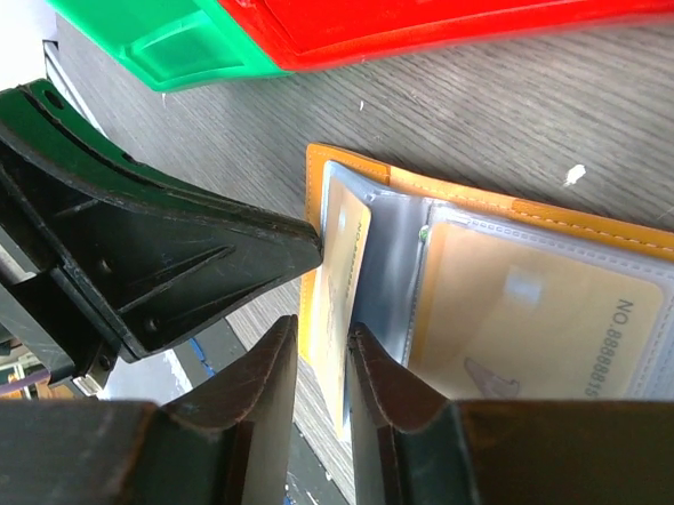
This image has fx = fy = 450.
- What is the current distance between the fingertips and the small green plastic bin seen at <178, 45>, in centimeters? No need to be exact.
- Approx. 13 centimeters.
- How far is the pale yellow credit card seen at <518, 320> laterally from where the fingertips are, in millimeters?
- Right by 53 millimeters.
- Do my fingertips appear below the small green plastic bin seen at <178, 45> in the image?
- Yes.
